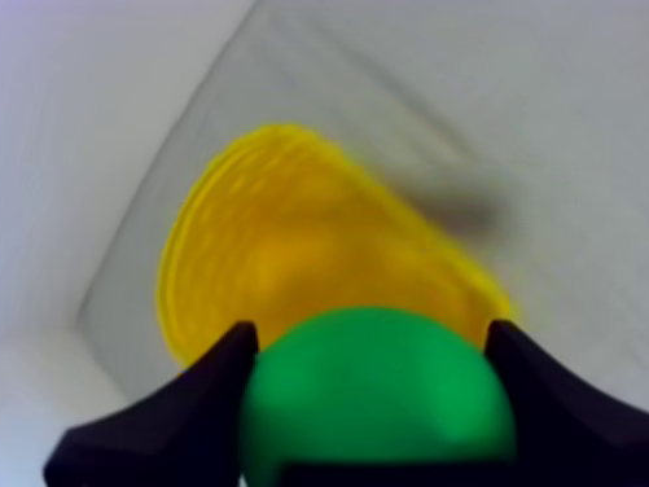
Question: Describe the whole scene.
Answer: A gripper with two dark jaws is at the bottom of the view, with a smooth, rounded green object between them. Beyond it is a yellow, basket-like container with a ridged inside, resting on a pale grey surface. The image is blurry, and there are whitish surfaces along the left side.

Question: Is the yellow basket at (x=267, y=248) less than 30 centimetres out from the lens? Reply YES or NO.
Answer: NO

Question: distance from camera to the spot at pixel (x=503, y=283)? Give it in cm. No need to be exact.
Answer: 35 centimetres

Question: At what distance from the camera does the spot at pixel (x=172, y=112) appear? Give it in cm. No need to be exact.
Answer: 46 centimetres

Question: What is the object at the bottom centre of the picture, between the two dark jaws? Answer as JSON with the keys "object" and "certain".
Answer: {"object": "smooth, rounded green object", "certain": false}

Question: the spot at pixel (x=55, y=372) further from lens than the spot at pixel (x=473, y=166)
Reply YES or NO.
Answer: YES

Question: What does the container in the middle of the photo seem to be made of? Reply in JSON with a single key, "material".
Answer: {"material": "probably plastic or a woven material, but the photo is too blurry to be sure"}

